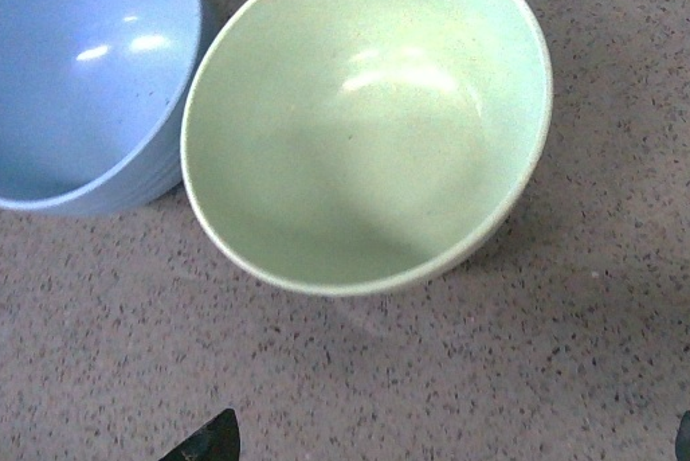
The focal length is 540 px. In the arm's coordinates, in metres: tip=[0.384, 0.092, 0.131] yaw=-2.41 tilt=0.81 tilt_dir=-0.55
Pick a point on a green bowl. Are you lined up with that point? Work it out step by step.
Green bowl: pixel (367, 121)
Going straight down, the gripper lands at: (503, 430)
Error right in the image ≈ -0.057 m
Error up in the image ≈ 0.137 m
Image right, in the arm's axes = (cos(yaw), sin(yaw)) = (cos(-2.41), sin(-2.41)) = (-0.744, -0.668)
Image up, in the arm's axes = (-sin(yaw), cos(yaw)) = (0.668, -0.744)
Move = error right × image right + error up × image up = -0.057 × (-0.744, -0.668) + 0.137 × (0.668, -0.744) = (0.134, -0.064) m
Goal = tip + move = (0.384, 0.092) + (0.134, -0.064) = (0.518, 0.028) m
Distance to move = √(0.134² + (-0.064)²) = 0.148 m
Lined up (within 0.02 m)? 0.148 ≥ 0.02, so no
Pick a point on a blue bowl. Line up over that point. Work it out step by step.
Blue bowl: pixel (86, 58)
Going straight down, the gripper lands at: (503, 430)
Error right in the image ≈ -0.210 m
Error up in the image ≈ 0.188 m
Image right, in the arm's axes = (cos(yaw), sin(yaw)) = (cos(-2.41), sin(-2.41)) = (-0.744, -0.668)
Image up, in the arm's axes = (-sin(yaw), cos(yaw)) = (0.668, -0.744)
Move = error right × image right + error up × image up = -0.210 × (-0.744, -0.668) + 0.188 × (0.668, -0.744) = (0.282, 0.000) m
Goal = tip + move = (0.384, 0.092) + (0.282, 0.000) = (0.666, 0.092) m
Distance to move = √(0.282² + 0.000²) = 0.282 m
Lined up already (within 0.02 m)? 0.282 ≥ 0.02, so no
